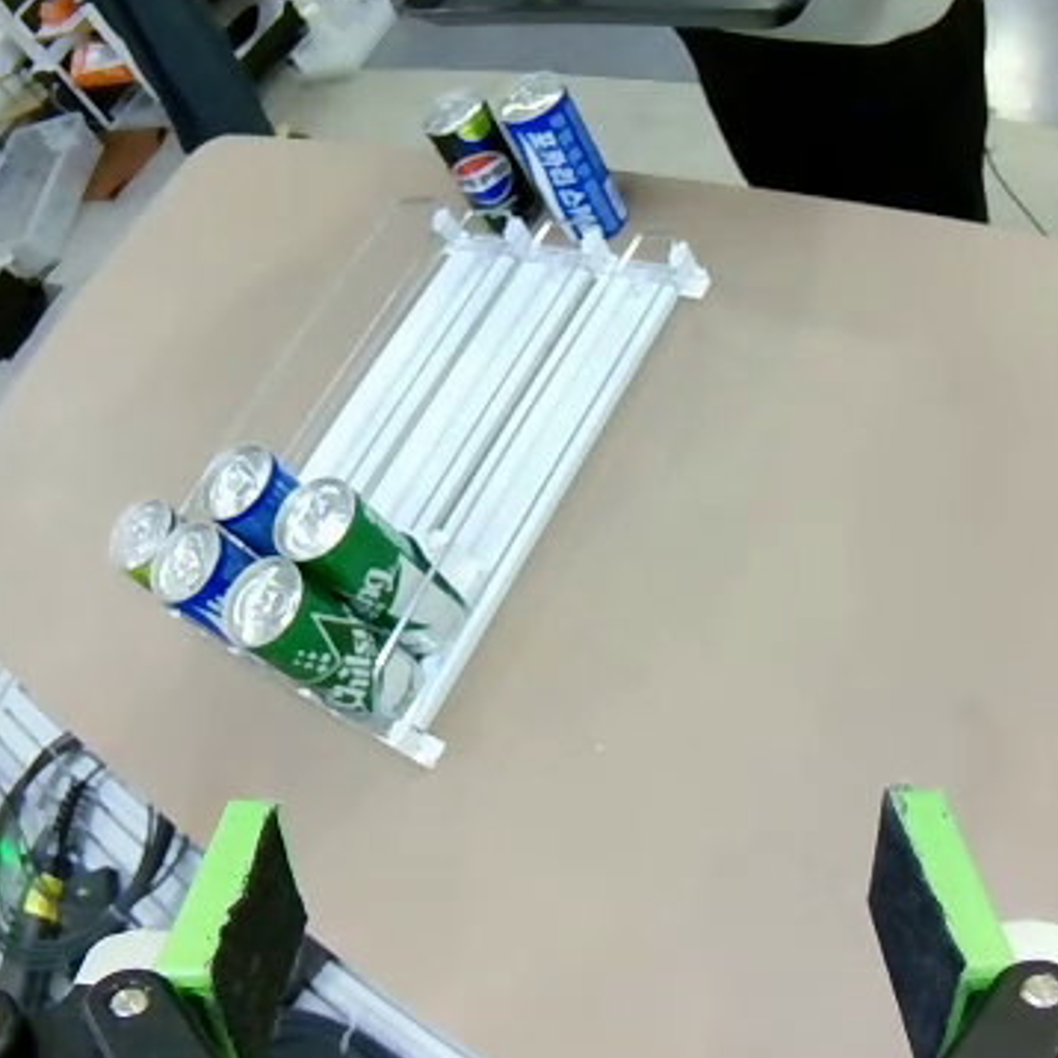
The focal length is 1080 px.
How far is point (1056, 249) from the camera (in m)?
0.648
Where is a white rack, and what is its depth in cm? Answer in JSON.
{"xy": [477, 406], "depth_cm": 75.3}
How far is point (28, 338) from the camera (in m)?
2.845
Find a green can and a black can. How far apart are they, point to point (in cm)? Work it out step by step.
Green can: at (353, 554), depth: about 55.9 cm
Black can: at (465, 128), depth: about 76.2 cm
Difference in the image plane: about 30.0 cm
Depth difference = 76.2 - 55.9 = 20.3 cm
Total distance = sqrt(difference in the image plane^2 + depth difference^2) = sqrt(30.0^2 + 20.3^2) = 36.2 cm
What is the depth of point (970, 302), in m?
0.652
